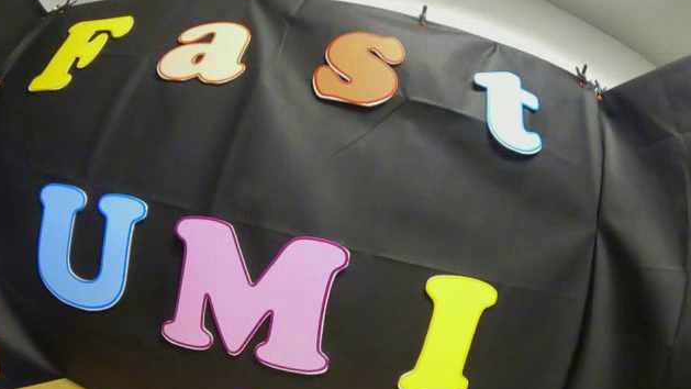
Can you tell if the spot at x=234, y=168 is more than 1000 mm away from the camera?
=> No.
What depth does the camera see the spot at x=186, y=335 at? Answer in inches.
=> 24 in.
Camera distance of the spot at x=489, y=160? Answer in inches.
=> 29 in.
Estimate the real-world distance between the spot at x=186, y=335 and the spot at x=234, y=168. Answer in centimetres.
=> 40 cm.
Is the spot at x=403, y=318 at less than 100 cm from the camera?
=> Yes.
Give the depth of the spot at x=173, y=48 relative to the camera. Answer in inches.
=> 30 in.
